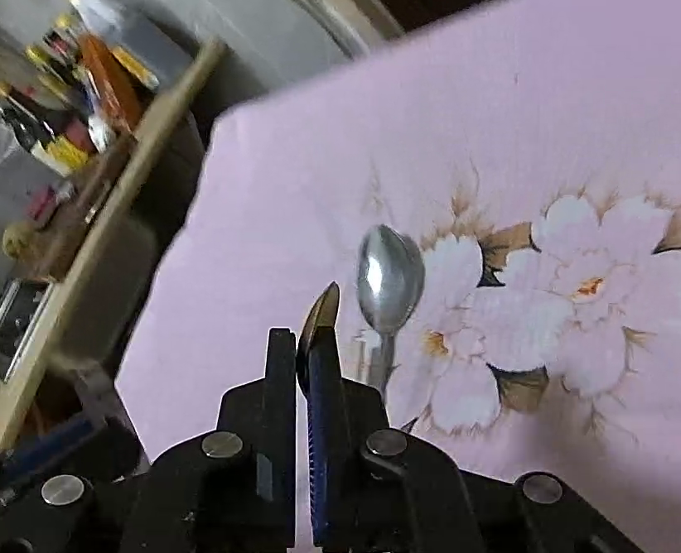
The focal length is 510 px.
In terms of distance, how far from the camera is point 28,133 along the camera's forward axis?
88.2cm

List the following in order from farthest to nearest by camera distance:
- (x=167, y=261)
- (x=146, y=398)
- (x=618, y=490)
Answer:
(x=167, y=261) → (x=146, y=398) → (x=618, y=490)

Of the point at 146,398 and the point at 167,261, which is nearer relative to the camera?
the point at 146,398

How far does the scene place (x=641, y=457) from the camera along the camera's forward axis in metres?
0.13

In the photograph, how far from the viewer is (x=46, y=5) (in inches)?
30.64

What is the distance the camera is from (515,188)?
22.4 centimetres

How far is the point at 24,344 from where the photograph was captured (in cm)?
61.2

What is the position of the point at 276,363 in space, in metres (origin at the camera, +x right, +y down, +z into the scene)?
(-0.013, 0.018, 0.104)

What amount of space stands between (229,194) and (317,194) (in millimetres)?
113

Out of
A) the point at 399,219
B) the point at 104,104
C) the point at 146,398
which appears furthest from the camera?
the point at 104,104

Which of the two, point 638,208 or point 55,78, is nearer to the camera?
point 638,208

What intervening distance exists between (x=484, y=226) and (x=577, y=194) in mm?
46

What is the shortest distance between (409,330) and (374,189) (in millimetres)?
102

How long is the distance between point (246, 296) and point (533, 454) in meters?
0.21

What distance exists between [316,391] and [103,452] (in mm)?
79

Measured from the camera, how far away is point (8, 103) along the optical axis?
0.84 m

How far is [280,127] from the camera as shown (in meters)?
0.40

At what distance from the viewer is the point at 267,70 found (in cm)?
81.6

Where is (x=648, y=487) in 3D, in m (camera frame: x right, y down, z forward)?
(0.094, 0.066, 0.125)

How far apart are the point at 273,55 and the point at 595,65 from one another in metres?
0.66

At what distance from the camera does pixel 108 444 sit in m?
0.13

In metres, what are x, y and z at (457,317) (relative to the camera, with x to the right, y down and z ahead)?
(0.050, 0.018, 0.213)

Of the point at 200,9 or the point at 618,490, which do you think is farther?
the point at 200,9
